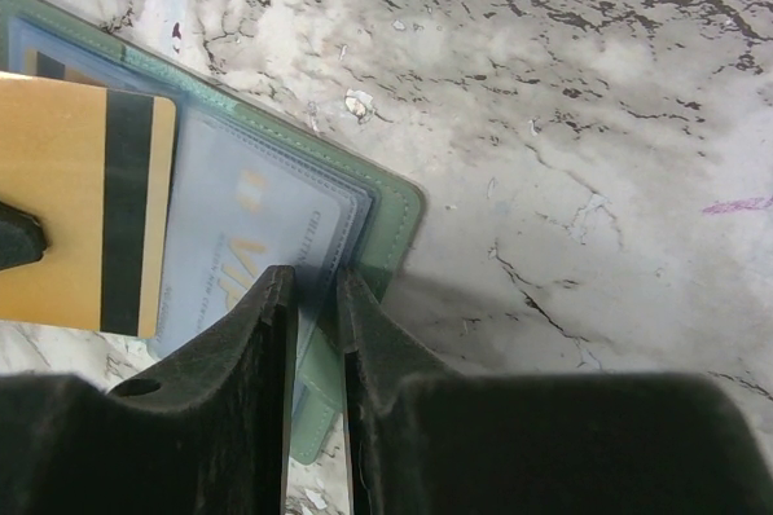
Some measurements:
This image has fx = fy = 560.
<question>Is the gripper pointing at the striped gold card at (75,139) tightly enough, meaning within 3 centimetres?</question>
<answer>no</answer>
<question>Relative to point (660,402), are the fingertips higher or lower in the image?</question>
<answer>The fingertips are higher in the image.</answer>
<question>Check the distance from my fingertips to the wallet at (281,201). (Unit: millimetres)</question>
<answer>23 millimetres away.</answer>
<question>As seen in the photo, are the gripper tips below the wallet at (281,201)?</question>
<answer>Yes.</answer>
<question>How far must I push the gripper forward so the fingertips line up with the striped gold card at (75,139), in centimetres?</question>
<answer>Looks like 3.8 centimetres.</answer>
